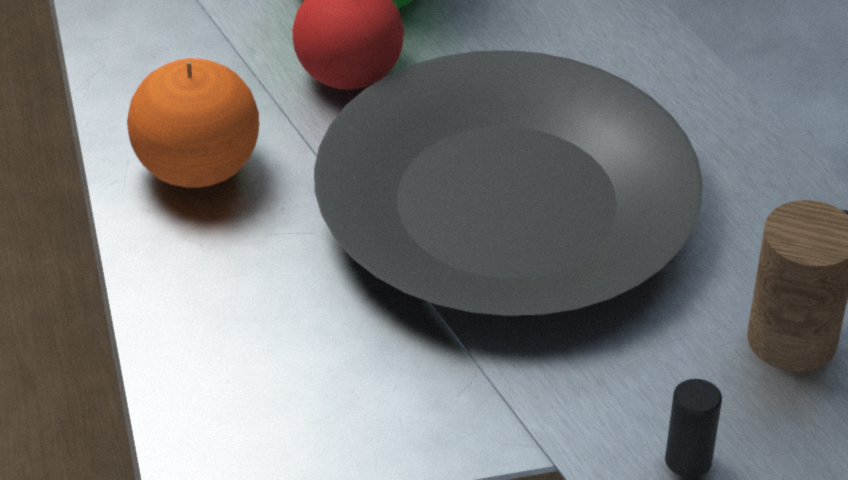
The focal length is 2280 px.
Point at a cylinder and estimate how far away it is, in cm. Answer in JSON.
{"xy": [800, 286], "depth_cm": 115.4}
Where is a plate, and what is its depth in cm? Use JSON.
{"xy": [508, 182], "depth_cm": 129.3}
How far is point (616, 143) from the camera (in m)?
1.31
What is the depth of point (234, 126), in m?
1.26
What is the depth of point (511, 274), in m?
1.24
